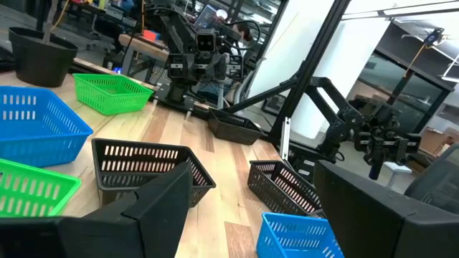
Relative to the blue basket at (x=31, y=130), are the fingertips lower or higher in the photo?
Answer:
lower
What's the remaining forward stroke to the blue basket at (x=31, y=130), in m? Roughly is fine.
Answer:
0.25 m
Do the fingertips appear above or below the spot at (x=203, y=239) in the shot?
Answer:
above
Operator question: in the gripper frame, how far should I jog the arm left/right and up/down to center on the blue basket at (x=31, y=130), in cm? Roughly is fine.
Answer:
33 cm to the left, 7 cm down
